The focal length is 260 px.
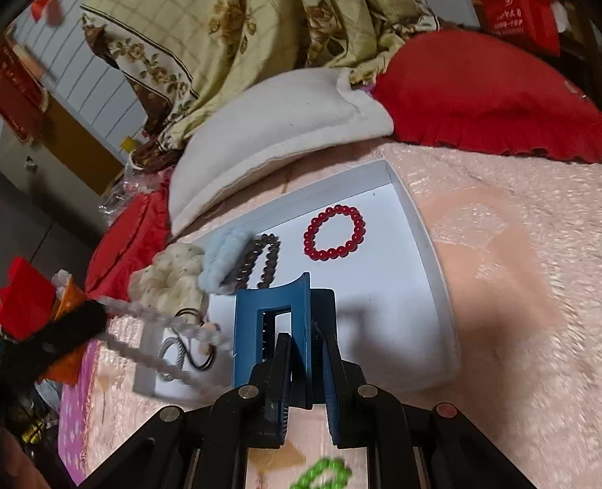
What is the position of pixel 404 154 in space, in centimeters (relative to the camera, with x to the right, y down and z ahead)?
(11.4, -10.3, 26.0)

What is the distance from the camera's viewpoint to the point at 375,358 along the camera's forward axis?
0.540 ft

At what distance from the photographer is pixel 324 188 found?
0.270 m

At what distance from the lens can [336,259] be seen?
23.3 cm

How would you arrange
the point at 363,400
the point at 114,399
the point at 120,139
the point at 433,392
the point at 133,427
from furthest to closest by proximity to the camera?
the point at 120,139 > the point at 114,399 > the point at 133,427 > the point at 433,392 > the point at 363,400

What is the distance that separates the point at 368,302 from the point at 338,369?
115mm

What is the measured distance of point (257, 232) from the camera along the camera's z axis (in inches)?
12.23

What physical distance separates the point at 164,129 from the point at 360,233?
35.45 inches

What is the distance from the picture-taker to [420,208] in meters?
0.213

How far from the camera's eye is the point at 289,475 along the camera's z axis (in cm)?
13.3

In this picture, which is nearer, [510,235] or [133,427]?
[510,235]

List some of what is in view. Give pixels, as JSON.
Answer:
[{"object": "green bead bracelet", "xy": [315, 487]}]

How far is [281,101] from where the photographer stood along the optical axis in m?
0.316

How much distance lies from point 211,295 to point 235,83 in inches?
27.79

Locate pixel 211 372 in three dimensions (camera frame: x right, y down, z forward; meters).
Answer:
(-0.091, 0.127, 0.224)

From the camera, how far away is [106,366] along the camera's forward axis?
353 mm

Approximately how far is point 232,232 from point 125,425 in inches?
12.84
